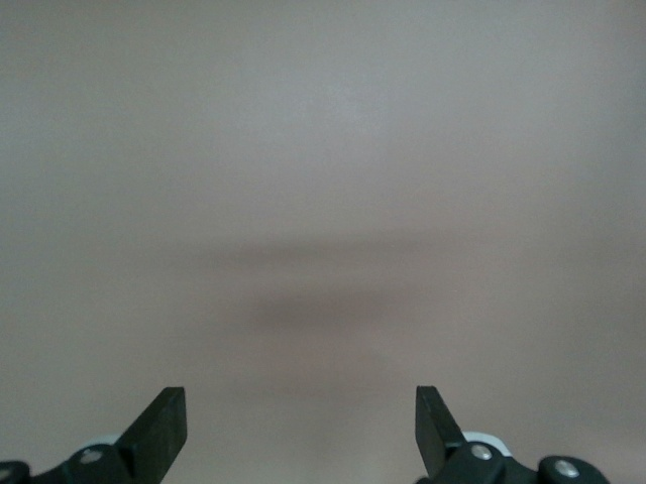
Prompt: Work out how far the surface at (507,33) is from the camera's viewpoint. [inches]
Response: 20.1 in.

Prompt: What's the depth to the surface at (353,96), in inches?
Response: The camera is 20.6 in from the surface at (353,96).

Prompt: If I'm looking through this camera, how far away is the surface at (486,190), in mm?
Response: Its depth is about 549 mm.

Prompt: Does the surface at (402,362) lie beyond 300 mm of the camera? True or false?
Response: true

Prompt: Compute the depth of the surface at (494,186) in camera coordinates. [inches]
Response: Estimated at 21.6 in.

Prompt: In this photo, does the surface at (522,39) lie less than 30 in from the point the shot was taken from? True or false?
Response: true

